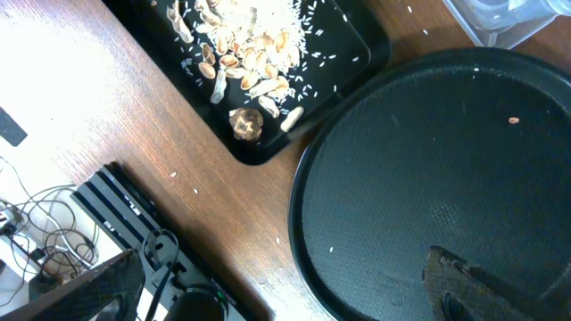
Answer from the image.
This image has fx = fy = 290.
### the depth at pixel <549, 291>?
Roughly 348 mm.

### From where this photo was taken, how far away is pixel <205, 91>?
Roughly 319 mm.

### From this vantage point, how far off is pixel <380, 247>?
Roughly 348 mm.

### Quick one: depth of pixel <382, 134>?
Roughly 320 mm.

